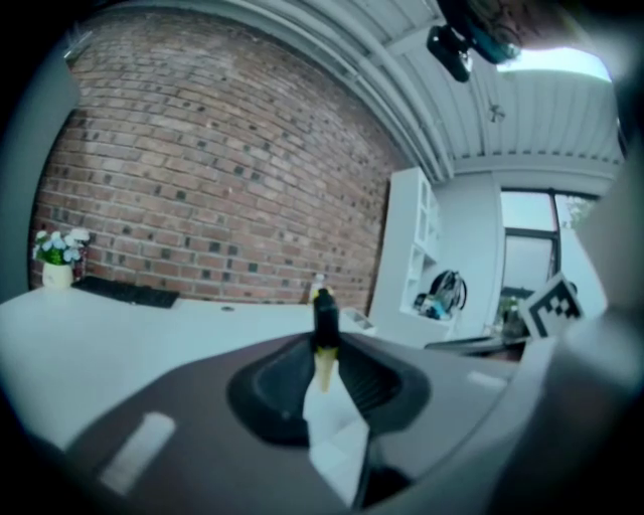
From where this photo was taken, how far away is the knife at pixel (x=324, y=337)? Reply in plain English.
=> About 0.10 m from the camera.
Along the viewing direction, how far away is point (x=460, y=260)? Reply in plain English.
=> It's about 1.57 m away.
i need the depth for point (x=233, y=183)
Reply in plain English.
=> 0.56 m, roughly.
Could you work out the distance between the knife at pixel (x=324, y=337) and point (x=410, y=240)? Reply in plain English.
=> Close to 1.13 m.
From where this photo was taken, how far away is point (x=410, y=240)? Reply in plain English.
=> 1.02 m.
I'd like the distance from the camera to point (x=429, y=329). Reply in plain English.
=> About 0.80 m from the camera.
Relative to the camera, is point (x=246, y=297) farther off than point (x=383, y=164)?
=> no
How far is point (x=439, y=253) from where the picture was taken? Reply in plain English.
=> Somewhere near 1.68 m.
